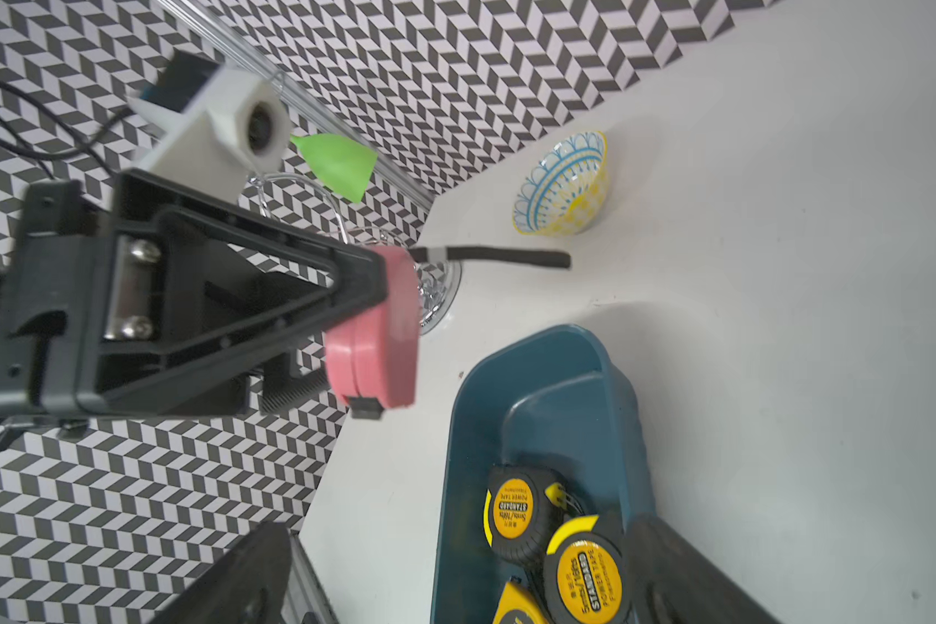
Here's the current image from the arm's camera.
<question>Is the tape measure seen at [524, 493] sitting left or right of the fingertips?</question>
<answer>right</answer>
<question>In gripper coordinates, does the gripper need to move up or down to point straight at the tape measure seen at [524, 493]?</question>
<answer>down</answer>
